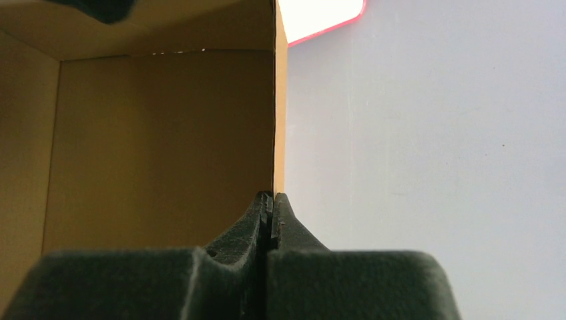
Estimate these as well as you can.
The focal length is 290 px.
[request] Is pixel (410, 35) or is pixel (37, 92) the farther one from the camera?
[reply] pixel (410, 35)
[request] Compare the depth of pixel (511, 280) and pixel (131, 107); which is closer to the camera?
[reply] pixel (131, 107)
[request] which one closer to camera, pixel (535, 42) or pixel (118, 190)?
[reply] pixel (118, 190)
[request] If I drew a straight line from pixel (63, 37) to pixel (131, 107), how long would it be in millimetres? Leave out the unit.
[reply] 61
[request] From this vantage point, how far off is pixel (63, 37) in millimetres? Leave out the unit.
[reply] 196
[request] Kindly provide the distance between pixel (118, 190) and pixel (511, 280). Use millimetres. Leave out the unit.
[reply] 607
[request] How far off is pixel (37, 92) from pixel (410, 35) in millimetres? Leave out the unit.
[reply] 539
